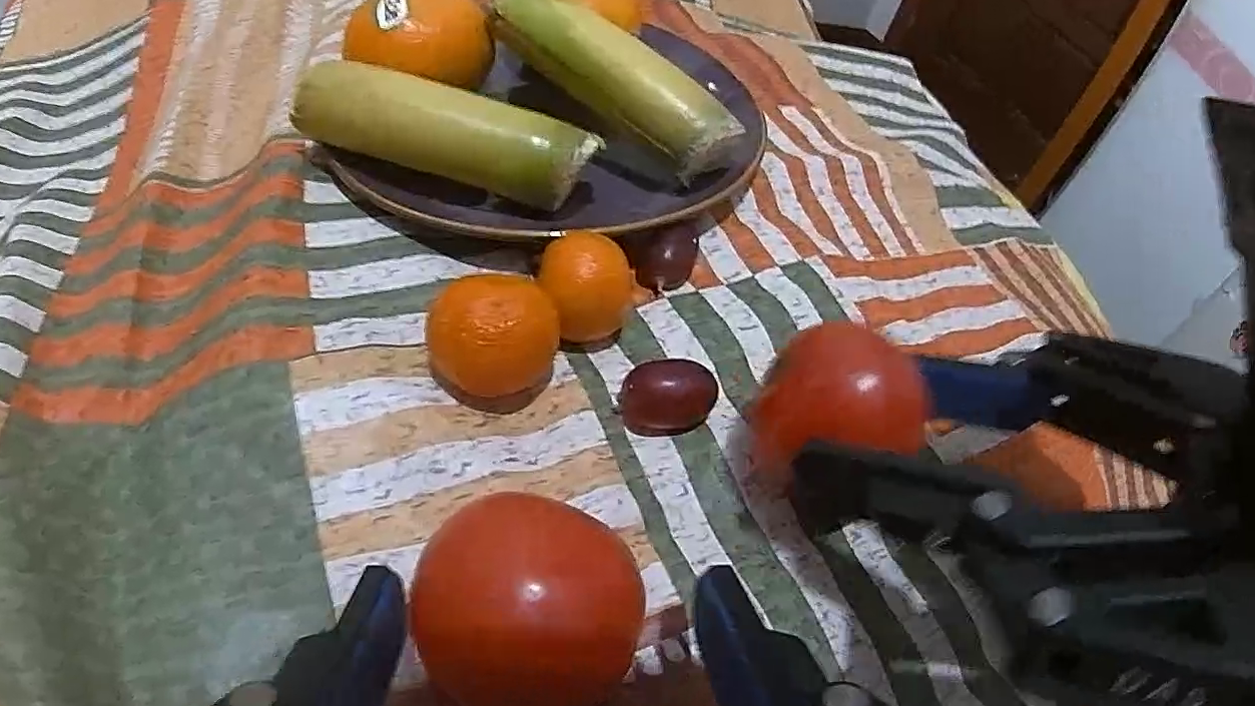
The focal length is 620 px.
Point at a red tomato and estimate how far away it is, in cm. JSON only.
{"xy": [525, 591], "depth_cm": 10.5}
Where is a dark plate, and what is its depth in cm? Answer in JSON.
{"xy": [625, 189], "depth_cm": 22.3}
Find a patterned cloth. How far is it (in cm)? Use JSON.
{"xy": [96, 429], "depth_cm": 15.7}
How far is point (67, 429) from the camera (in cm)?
15.2
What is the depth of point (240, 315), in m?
0.174
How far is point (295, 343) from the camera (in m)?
0.173
